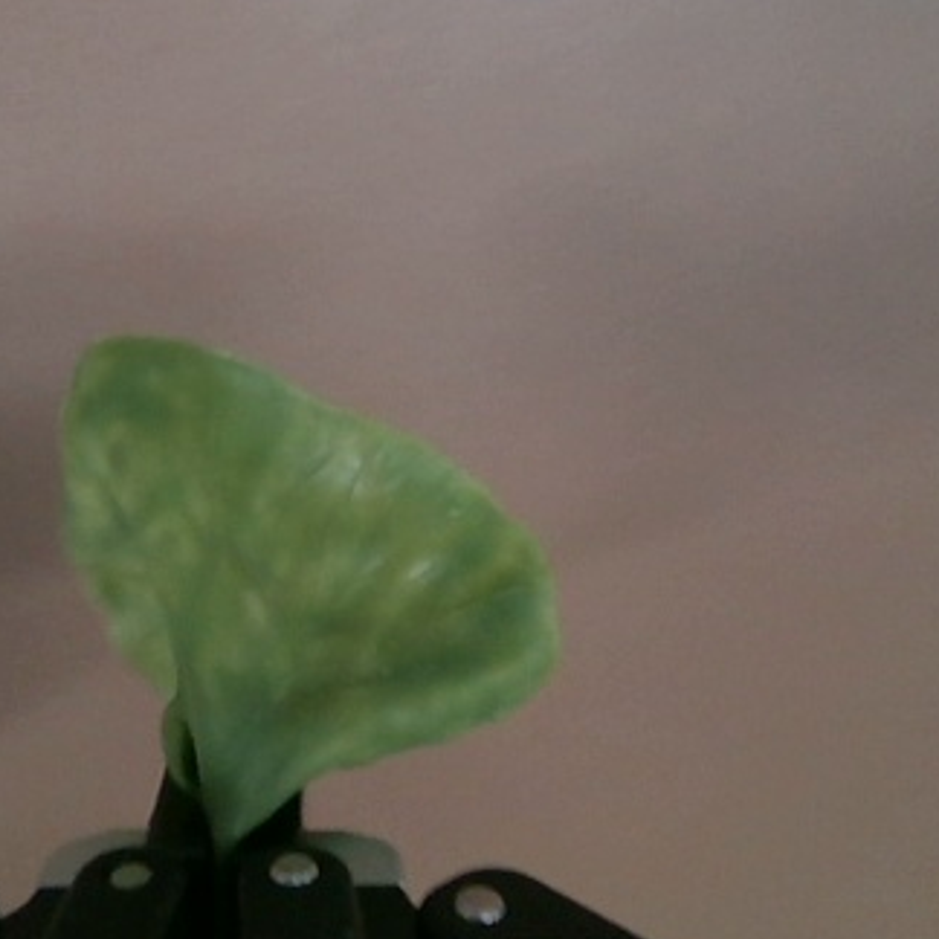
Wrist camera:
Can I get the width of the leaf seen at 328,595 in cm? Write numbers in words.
five centimetres

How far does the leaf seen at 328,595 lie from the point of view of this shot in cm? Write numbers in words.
thirteen centimetres

